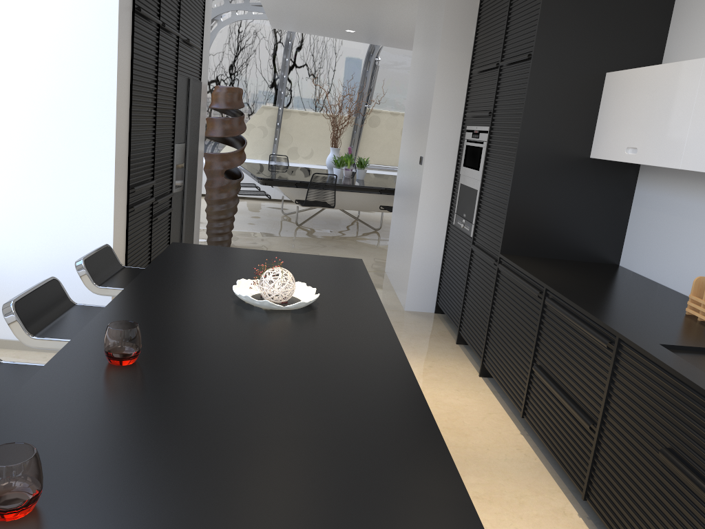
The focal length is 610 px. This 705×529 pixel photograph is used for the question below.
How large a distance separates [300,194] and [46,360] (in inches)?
212

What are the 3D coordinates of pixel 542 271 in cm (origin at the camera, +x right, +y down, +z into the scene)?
(110, 4, 352)

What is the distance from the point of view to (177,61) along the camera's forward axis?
4793mm

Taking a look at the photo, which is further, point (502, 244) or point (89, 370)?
point (502, 244)

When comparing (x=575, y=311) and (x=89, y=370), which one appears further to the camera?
(x=575, y=311)

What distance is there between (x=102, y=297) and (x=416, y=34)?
4.22 meters

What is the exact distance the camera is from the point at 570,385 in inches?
112

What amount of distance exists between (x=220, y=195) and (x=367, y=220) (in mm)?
4004

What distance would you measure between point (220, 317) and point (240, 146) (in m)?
5.30

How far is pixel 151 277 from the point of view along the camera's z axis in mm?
2511

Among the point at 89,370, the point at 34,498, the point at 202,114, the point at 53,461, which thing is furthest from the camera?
the point at 202,114

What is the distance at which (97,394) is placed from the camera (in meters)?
1.47

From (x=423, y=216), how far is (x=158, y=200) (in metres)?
2.18

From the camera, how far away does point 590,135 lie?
381 cm

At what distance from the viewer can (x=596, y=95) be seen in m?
3.76

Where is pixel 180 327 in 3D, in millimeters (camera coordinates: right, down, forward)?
(-556, 204, 1975)

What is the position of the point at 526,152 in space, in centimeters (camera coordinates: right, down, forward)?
(108, -70, 380)

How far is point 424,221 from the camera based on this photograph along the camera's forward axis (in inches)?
208

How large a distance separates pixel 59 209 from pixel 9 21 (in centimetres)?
104

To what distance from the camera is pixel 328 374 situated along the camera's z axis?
1.74 m

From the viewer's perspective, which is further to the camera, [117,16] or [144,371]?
[117,16]

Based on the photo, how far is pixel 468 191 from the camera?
15.7ft

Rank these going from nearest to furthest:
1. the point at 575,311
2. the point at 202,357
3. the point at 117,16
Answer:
the point at 202,357, the point at 575,311, the point at 117,16
